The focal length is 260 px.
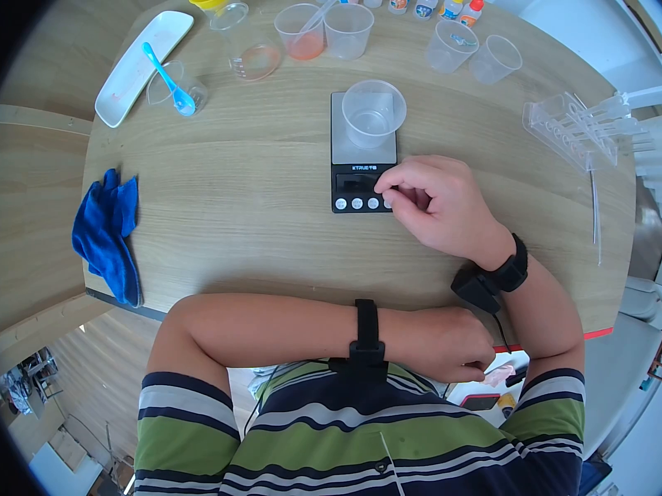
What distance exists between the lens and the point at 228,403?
0.21 meters

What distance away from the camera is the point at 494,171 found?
0.854 feet

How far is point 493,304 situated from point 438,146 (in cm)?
20.1

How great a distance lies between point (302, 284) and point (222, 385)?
0.15m

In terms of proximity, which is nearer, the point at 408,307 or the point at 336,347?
the point at 336,347

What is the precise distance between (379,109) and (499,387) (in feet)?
2.88

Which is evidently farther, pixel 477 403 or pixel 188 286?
pixel 477 403

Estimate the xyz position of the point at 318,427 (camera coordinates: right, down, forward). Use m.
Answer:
(-0.019, 0.198, 0.232)

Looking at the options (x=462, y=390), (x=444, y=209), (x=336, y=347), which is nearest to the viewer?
(x=444, y=209)

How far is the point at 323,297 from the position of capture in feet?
0.98

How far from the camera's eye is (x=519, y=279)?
0.714 ft

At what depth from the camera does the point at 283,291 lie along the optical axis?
29.8cm

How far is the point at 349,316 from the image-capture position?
9.94 inches

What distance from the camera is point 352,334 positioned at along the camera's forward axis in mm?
237

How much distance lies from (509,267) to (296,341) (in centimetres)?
23.1

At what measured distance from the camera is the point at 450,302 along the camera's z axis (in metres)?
0.29

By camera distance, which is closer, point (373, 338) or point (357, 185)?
point (373, 338)

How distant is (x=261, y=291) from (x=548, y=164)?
1.421 ft

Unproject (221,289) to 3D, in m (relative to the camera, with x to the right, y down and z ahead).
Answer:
(-0.140, 0.052, 0.299)

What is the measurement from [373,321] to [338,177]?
0.503ft

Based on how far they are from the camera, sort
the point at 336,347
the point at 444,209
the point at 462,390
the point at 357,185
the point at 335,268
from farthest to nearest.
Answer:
1. the point at 462,390
2. the point at 335,268
3. the point at 357,185
4. the point at 336,347
5. the point at 444,209

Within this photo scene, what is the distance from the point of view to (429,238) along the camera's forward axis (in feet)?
0.75

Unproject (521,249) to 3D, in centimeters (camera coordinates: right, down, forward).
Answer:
(20.9, 0.1, 22.3)
